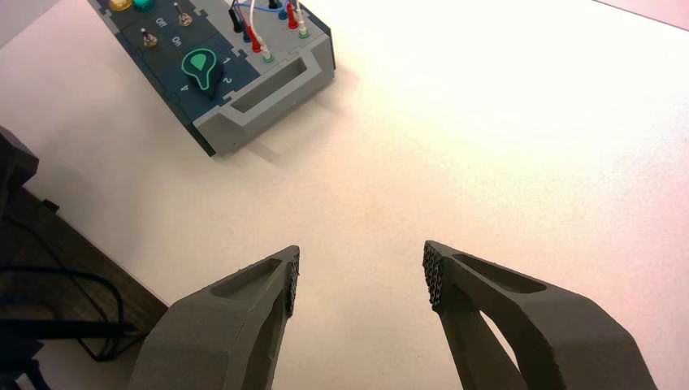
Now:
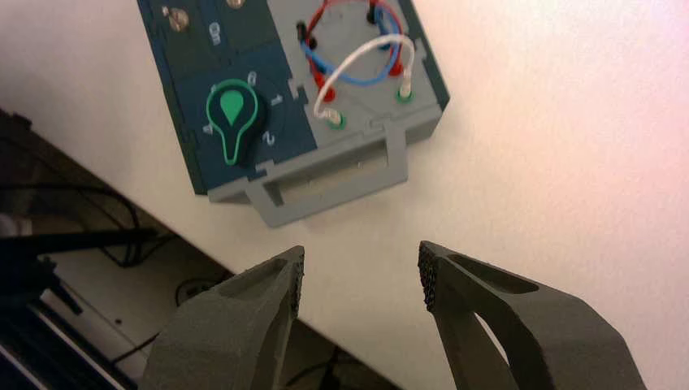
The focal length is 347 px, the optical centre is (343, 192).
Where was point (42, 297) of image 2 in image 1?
[17, 381]
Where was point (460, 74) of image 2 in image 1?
[428, 184]
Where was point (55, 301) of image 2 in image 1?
[27, 385]
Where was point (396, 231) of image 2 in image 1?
[377, 316]
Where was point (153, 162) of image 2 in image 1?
[162, 246]
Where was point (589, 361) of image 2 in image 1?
on the gripper
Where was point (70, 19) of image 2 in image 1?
[115, 130]
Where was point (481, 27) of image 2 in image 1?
[442, 151]
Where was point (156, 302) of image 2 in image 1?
out of view
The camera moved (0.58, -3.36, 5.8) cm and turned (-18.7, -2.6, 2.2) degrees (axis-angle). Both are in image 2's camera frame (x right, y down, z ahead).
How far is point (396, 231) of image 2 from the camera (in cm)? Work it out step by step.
In image 1: (377, 316)
Lens distortion: small
With the camera's turn undone = (377, 316) rotated by (18.7, 2.6, -2.2) degrees = (393, 197)
Parallax in y = 197 - 231 = -34 px
Pixels from centre = 197 - 192 = 5 px
Depth = (focal length * move down - pixels from centre * move ahead) / parallax = (347 * (-3.36) - 5 * 5.8) / (-34) = (-1165.92 - 29) / (-34) = -1194.92 / (-34) = 35.1 cm
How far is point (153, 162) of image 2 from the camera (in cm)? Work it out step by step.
In image 1: (162, 246)
Lens distortion: small
With the camera's turn undone = (162, 246) rotated by (18.7, 2.6, -2.2) degrees = (182, 138)
Parallax in x = 182 - 153 = 29 px
Pixels from centre = 182 - 343 = -161 px
Depth = (focal length * move right - pixels from centre * move ahead) / parallax = (347 * 0.58 - (-161) * 5.8) / 29 = (201.26 - (-933.8)) / 29 = 1135.06 / 29 = 39.1 cm
